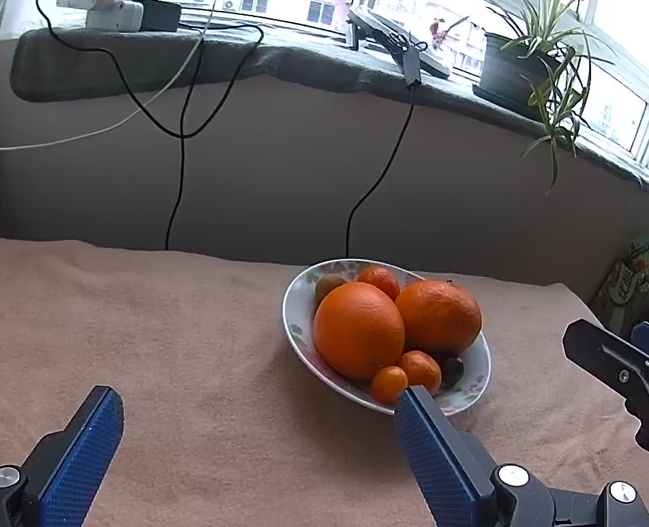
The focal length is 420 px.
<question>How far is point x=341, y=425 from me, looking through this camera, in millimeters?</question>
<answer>273 millimeters</answer>
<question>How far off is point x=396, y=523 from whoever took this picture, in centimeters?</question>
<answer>21.4 centimeters</answer>
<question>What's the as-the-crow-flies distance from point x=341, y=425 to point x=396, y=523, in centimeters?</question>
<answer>8.1 centimeters</answer>
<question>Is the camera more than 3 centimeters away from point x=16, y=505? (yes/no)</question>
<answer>yes</answer>
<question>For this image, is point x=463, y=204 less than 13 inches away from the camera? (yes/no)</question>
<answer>no</answer>
